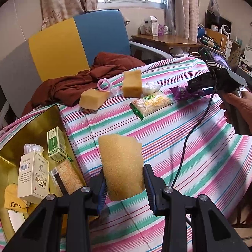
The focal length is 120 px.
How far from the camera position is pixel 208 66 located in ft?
0.618

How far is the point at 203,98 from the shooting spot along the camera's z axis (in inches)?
12.39

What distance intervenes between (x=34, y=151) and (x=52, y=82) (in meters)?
0.246

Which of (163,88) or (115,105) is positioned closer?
(115,105)

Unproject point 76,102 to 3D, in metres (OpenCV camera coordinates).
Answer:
(-0.151, -0.075, 0.339)

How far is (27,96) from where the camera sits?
0.678 metres

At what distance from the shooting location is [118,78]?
1.275 feet

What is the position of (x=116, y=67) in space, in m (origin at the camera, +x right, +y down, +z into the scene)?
(-0.032, -0.216, 0.397)

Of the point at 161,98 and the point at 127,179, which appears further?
the point at 161,98

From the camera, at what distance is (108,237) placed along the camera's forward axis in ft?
0.411

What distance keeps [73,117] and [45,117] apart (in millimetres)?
79

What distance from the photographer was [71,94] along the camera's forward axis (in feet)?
1.045

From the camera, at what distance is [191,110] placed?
286mm

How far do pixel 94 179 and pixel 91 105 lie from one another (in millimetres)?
228

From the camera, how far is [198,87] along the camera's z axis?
0.250 metres

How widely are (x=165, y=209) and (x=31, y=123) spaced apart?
34.2cm

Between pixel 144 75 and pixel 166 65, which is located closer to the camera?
pixel 144 75
